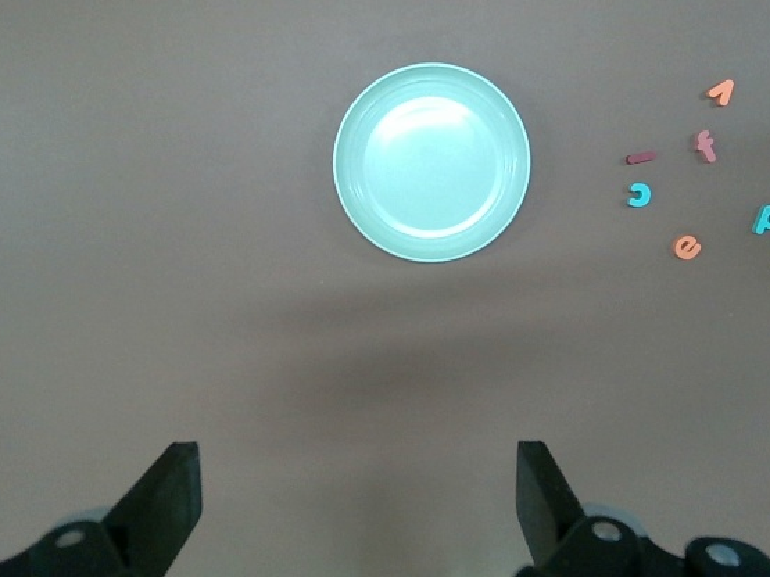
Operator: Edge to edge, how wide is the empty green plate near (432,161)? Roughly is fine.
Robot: 199 millimetres
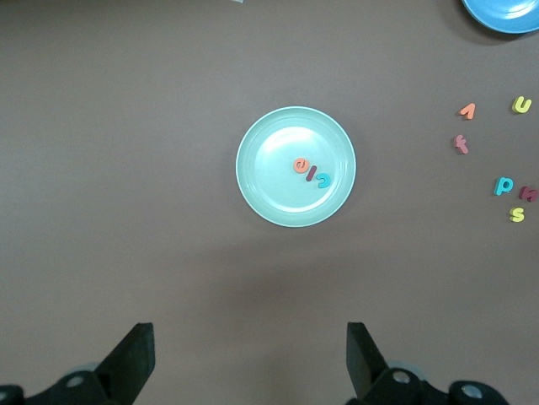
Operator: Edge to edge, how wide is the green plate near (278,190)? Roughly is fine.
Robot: 198 millimetres
